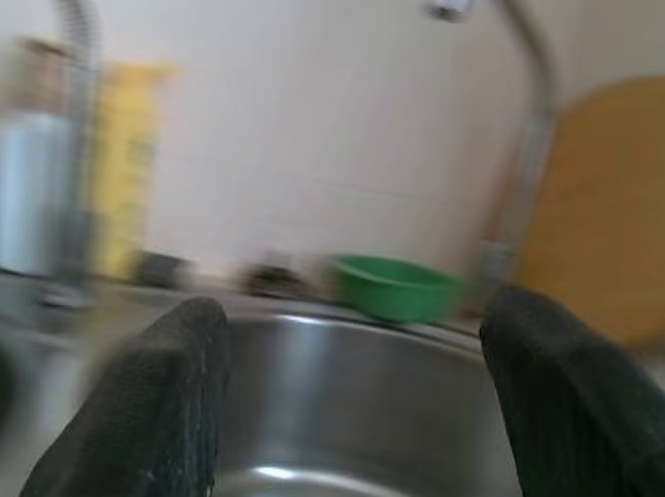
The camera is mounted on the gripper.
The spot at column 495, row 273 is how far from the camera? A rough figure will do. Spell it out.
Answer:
Twenty-six inches.
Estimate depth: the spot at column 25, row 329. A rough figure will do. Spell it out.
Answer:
Fifteen inches.
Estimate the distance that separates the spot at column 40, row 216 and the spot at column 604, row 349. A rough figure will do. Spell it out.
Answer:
Nineteen inches.
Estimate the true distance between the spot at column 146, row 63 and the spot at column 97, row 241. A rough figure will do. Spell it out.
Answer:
Six inches.
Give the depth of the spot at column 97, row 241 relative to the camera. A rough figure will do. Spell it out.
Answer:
Twenty inches.
